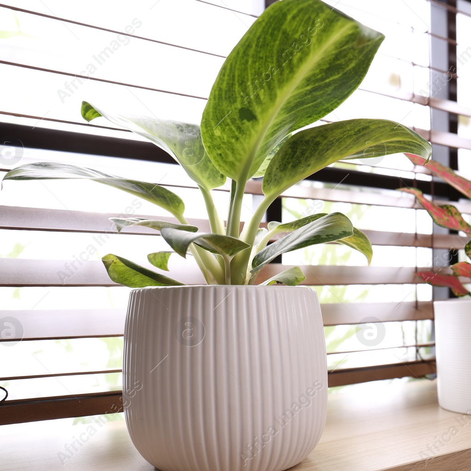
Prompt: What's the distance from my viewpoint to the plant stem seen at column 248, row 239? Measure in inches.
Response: The depth is 19.8 in.

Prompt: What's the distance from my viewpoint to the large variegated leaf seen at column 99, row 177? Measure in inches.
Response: The depth is 18.8 in.

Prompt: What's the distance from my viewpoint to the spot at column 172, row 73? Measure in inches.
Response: The depth is 27.5 in.

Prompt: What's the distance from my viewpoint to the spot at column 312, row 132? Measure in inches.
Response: The depth is 18.9 in.

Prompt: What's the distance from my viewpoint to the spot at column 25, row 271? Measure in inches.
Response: The depth is 22.5 in.

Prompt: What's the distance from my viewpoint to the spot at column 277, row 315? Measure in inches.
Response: The depth is 18.4 in.

